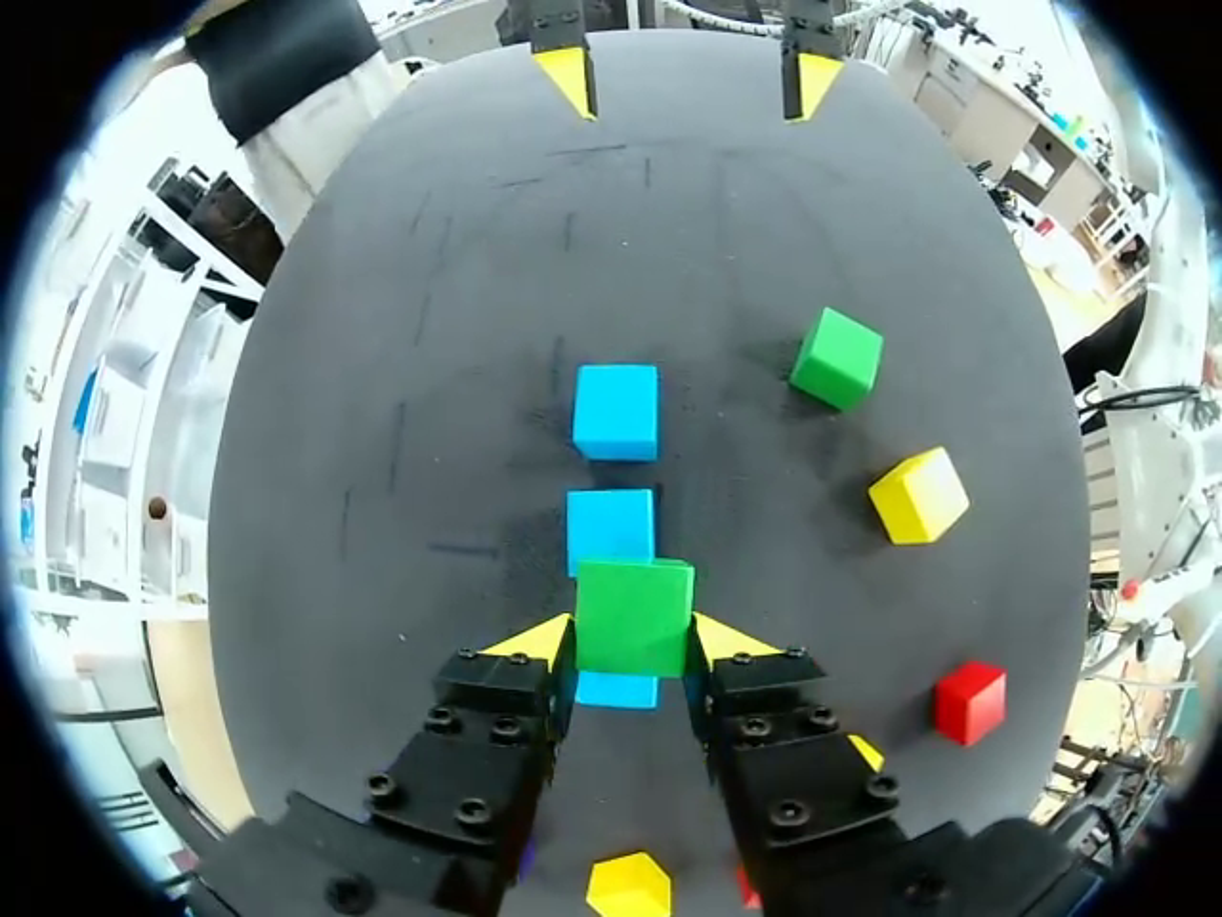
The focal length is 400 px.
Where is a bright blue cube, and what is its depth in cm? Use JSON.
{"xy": [617, 396], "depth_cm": 14.6}
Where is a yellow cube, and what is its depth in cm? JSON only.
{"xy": [919, 497], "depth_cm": 12.9}
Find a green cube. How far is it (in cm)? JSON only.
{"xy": [634, 606], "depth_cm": 10.2}
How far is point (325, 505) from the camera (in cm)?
17.8
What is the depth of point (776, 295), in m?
0.185
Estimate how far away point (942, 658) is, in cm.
14.0
